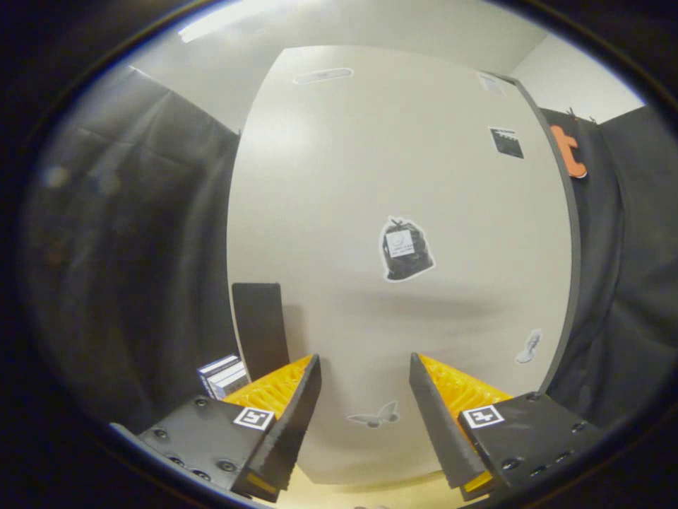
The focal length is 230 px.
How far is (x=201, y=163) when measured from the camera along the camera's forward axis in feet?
2.15

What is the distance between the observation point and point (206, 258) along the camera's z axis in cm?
68.7

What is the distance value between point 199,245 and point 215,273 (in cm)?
12.1

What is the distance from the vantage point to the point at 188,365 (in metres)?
0.56

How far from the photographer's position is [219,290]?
0.71 meters

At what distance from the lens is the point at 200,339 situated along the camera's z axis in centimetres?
61.8

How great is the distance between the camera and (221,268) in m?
0.73

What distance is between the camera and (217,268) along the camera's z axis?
715 mm

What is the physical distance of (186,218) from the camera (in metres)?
0.62

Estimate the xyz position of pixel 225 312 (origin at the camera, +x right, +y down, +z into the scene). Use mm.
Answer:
(-402, 224, 718)

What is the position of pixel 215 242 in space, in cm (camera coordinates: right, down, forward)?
(-43.0, -5.2, 71.8)

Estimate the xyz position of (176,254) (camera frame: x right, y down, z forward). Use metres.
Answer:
(-0.512, -0.008, 0.596)

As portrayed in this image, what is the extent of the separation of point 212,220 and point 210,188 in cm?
13.5

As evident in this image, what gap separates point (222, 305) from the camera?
71.3 cm
